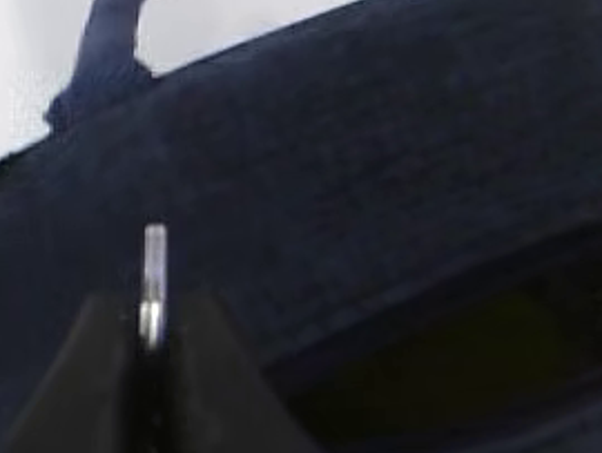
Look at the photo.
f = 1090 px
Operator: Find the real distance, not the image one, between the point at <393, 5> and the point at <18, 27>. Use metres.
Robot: Roughly 0.247 m in a straight line.
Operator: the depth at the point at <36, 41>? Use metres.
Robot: 0.411 m.
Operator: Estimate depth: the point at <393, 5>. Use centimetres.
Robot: It's roughly 20.5 cm from the lens.
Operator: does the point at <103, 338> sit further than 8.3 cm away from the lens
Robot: Yes.
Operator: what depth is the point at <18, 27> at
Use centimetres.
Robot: It's about 41.4 cm away.
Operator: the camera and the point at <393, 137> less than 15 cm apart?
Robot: No.
